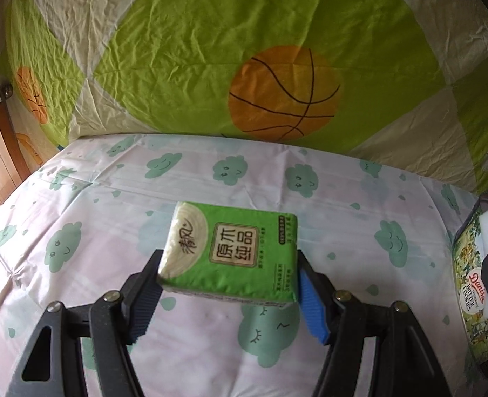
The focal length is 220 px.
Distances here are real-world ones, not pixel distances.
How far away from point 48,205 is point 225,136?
28.7 cm

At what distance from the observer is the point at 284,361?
10.9 centimetres

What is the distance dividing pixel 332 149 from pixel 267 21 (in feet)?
0.681

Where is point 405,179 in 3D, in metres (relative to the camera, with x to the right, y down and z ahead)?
(0.256, -0.028, 0.268)

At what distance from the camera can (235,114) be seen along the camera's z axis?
0.282 m

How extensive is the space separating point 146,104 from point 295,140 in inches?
9.20

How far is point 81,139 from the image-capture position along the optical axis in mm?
364

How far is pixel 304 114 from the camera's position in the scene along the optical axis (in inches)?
10.49

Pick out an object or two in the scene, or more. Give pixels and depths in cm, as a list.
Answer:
- upright green-and-cream cloth [170,46]: 21.6 cm
- white sheet [198,183]: 25.1 cm

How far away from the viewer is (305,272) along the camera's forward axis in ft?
0.315

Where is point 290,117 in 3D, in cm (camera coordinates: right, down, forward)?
(6.6, -11.0, 27.5)

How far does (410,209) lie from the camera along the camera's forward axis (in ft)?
0.729

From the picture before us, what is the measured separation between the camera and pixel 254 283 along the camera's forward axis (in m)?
0.091

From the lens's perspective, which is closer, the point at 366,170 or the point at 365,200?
the point at 365,200

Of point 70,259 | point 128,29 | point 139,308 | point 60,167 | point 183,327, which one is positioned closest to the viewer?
point 139,308

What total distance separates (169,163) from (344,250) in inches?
9.57

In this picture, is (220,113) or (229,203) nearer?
(229,203)

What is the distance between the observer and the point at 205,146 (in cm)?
31.7
